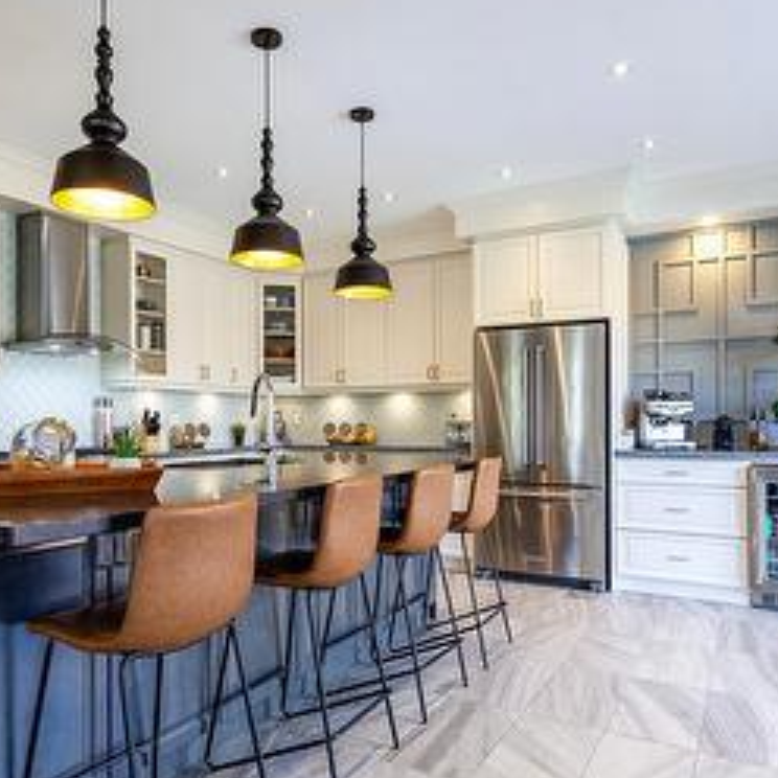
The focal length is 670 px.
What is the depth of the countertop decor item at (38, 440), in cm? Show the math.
Endpoints: (11, 440), (75, 440)
Actual size ≈ 20.0 cm
Size in the image = 75 − 11 = 64 px
Depth = focal length × actual size / size in the image = 670 × 20.0 / 64 = 209.4 cm
